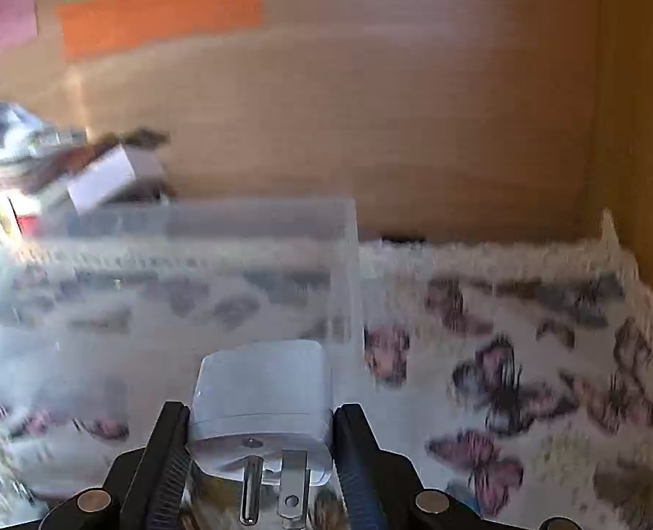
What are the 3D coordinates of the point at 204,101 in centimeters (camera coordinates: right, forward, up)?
(-10.9, 39.2, 15.6)

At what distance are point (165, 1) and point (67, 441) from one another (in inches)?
14.59

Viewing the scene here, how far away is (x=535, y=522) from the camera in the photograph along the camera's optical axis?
0.172m

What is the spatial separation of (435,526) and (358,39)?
1.244ft

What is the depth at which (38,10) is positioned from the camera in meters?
0.334

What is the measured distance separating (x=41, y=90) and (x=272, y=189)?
0.902 feet

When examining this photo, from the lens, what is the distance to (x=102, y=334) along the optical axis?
0.295 m

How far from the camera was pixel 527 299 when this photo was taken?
0.326 metres

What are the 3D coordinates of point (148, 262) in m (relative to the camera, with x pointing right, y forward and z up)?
(-0.154, 0.368, 0.004)

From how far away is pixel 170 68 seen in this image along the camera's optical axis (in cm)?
37.5

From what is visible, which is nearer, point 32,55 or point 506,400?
point 506,400

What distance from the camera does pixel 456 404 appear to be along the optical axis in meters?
0.242

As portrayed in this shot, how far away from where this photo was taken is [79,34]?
35.3cm

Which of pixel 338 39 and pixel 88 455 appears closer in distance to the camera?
pixel 88 455

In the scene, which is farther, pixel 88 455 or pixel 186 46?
pixel 186 46

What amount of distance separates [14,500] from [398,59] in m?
0.429

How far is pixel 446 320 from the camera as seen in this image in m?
0.310

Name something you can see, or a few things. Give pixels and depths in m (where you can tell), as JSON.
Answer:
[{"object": "clear bin", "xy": [155, 293]}, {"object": "butterfly cloth", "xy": [561, 409], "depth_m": 0.231}, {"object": "plug adapter", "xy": [264, 409], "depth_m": 0.099}]
